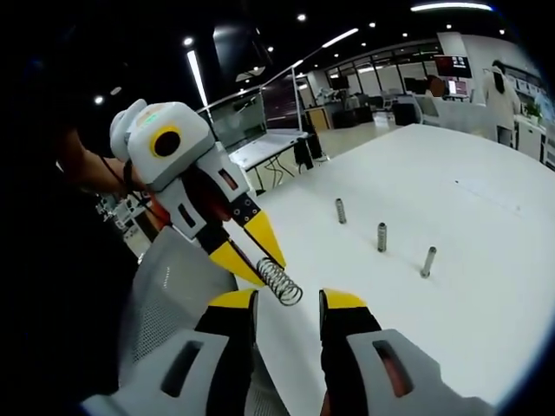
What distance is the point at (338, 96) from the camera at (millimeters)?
4475mm
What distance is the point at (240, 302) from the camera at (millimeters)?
89mm
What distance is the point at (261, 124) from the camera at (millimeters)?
5523mm
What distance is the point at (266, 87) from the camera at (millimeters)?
654mm
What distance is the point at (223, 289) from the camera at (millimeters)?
330mm
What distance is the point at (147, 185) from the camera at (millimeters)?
127mm
